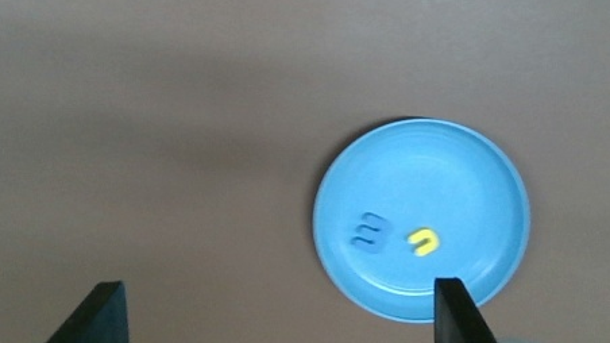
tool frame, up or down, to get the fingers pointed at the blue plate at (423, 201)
down
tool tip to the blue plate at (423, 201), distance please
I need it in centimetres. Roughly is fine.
around 35 cm
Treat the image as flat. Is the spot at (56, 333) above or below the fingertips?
below
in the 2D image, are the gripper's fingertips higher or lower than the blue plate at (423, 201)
lower
